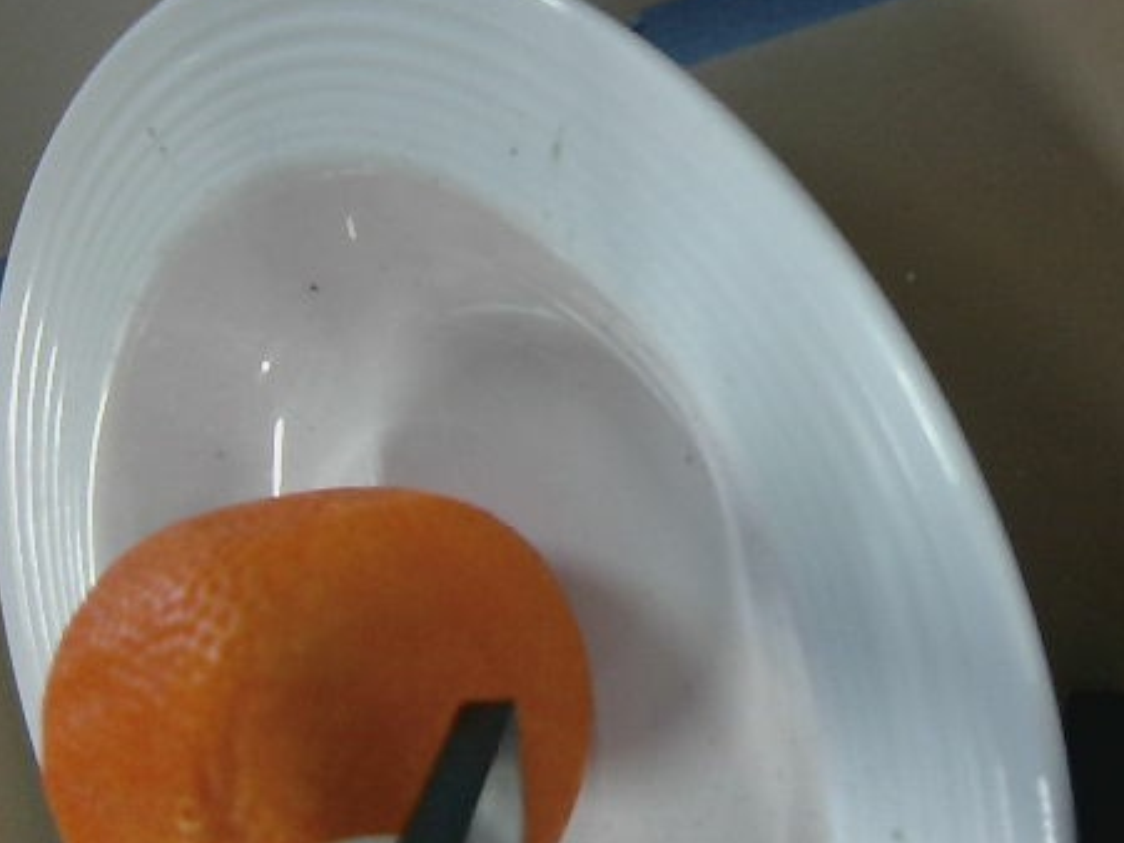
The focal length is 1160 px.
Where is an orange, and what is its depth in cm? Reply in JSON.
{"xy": [262, 674], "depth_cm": 14.0}
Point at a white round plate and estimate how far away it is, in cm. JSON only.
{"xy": [380, 215], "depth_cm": 18.1}
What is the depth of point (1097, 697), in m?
0.149
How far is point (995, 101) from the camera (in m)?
0.145
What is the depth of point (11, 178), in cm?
29.0
